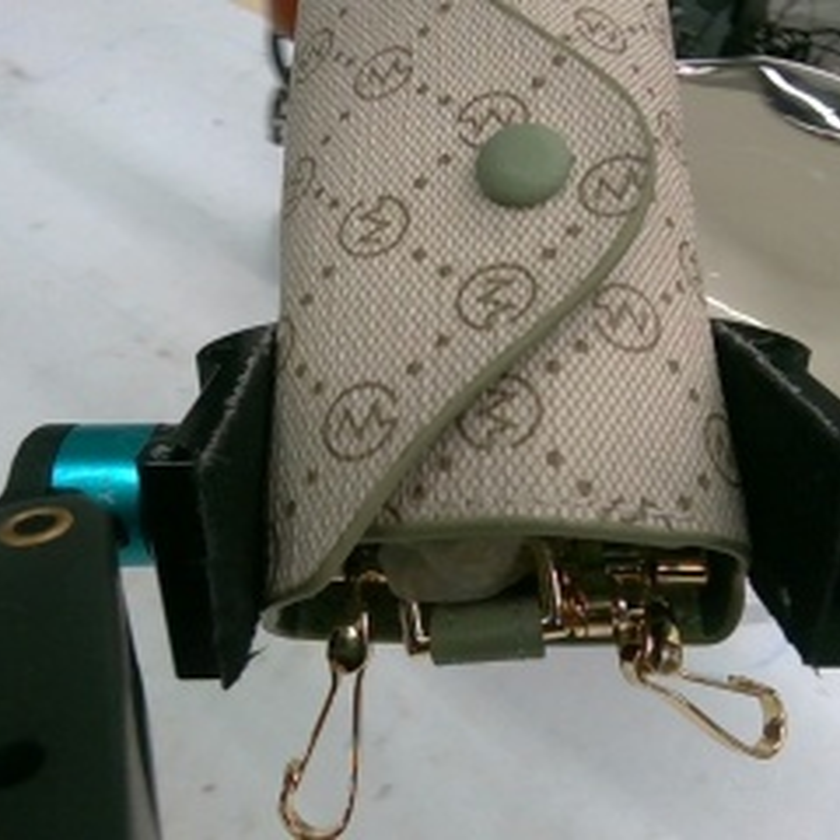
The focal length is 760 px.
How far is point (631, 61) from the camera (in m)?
0.098
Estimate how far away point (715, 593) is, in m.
0.089
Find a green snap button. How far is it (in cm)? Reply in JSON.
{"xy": [523, 162], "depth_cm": 8.7}
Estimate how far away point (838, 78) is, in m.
0.202
